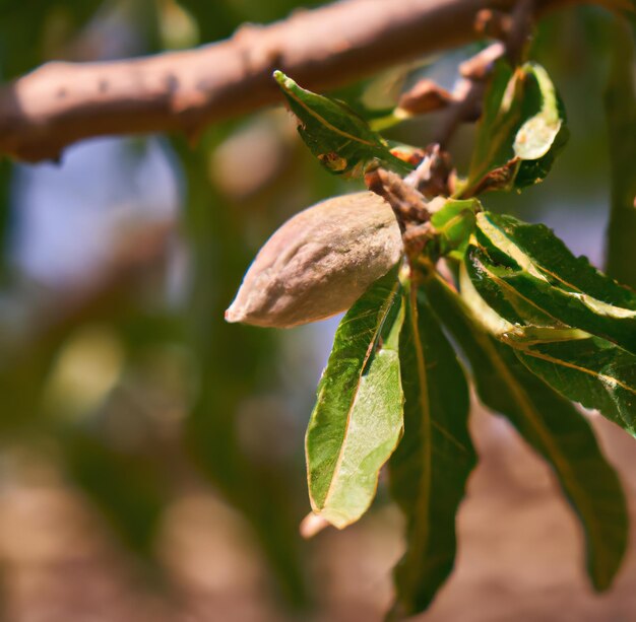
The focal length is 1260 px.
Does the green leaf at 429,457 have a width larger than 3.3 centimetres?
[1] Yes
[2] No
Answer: 2
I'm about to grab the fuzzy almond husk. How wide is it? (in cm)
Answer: 2.0 centimetres.
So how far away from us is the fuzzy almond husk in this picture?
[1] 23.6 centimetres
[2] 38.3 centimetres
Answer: 1
